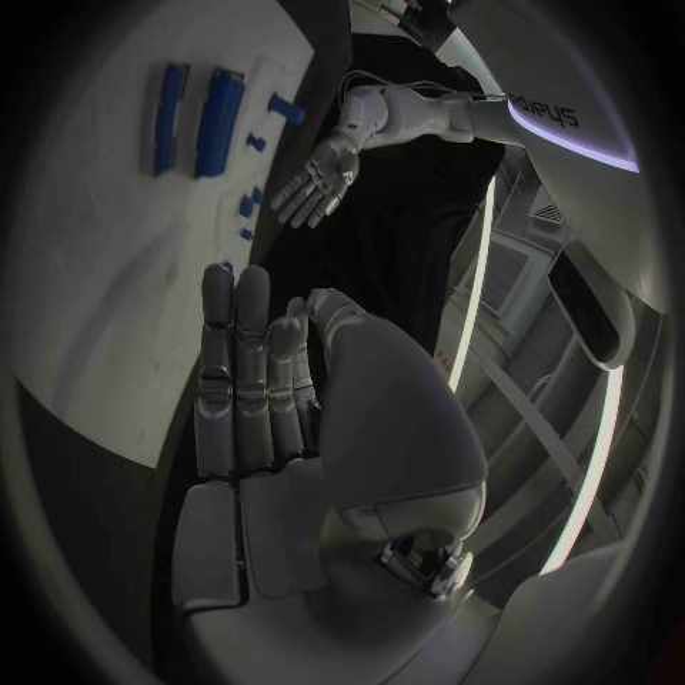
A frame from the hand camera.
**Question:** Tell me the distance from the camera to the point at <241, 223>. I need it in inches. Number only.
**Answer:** 11.2

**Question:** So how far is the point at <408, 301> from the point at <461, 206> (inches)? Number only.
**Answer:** 27.4

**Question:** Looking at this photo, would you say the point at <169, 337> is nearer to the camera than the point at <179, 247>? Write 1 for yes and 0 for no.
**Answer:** 0

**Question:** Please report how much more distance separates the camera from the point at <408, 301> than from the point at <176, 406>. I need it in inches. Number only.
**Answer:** 34.2

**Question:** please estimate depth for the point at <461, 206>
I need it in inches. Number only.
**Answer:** 40.7

